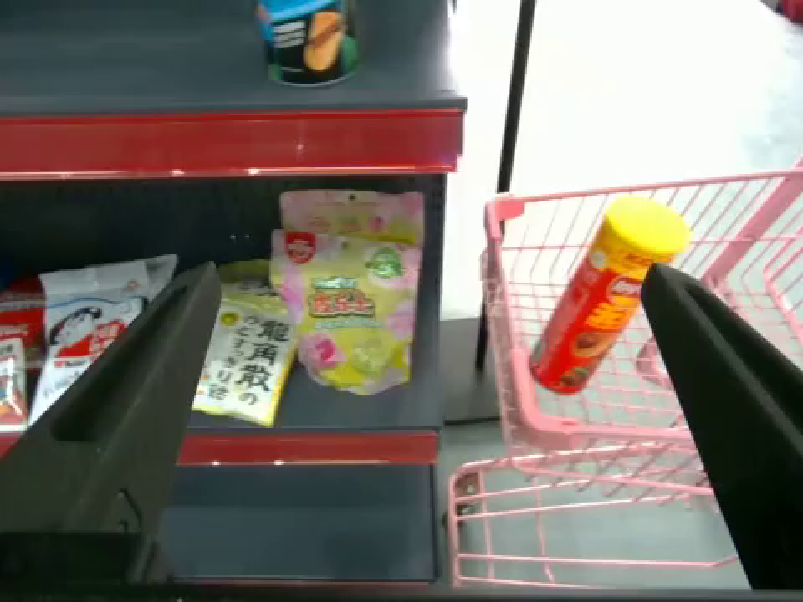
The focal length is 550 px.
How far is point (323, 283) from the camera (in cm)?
61.7
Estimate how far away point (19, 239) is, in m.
0.818
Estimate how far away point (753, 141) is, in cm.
210.7
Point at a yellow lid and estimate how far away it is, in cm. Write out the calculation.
Pixel: (646, 224)
Edges: (611, 203), (683, 248)
Span in pixels = √((683 − 611)² + (248 − 203)²) = 85 px
True span ≈ 6.6 cm
Distance from the camera = focal length × true span / span in pixels = 550 × 6.6 / 85 = 42.7 cm
